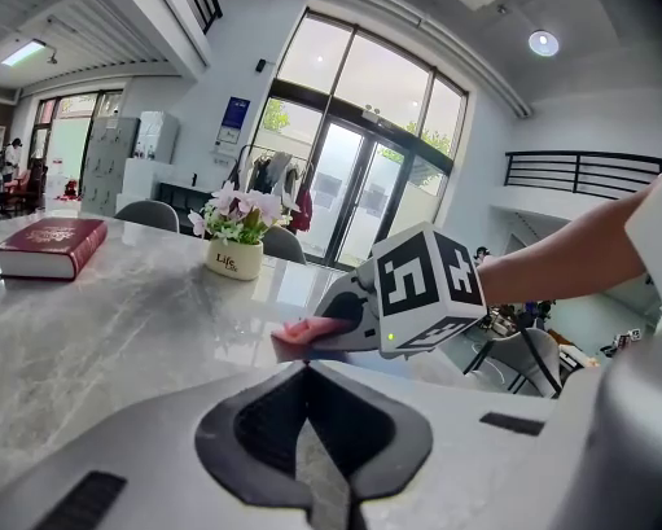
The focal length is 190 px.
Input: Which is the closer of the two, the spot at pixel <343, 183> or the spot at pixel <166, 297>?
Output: the spot at pixel <166, 297>
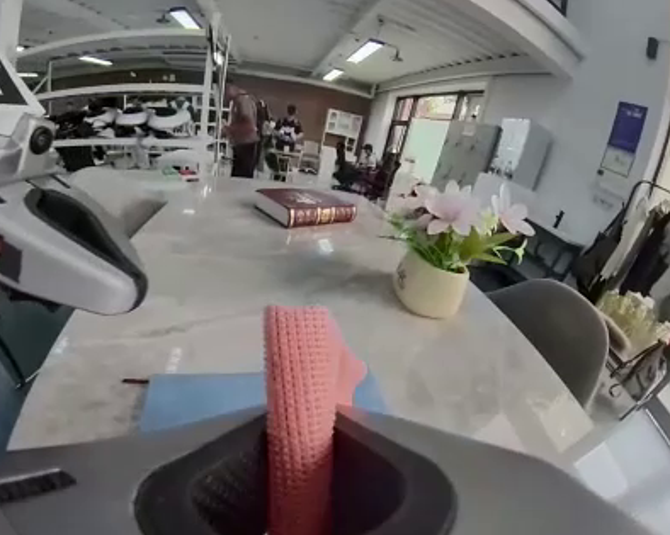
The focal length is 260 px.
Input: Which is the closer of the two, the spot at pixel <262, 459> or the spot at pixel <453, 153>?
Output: the spot at pixel <262, 459>
